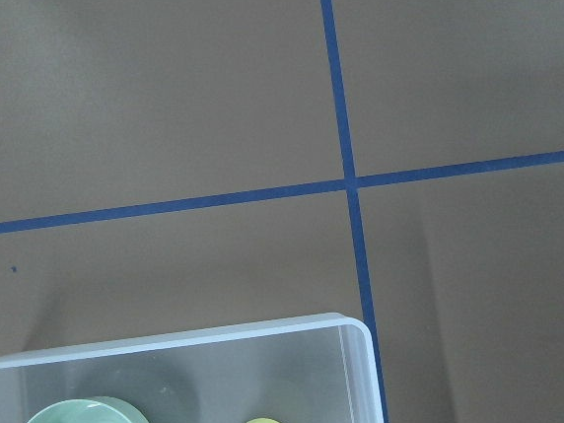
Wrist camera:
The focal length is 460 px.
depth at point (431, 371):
15 in
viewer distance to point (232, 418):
16 in
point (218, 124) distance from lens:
17 in
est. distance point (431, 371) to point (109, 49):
16 in
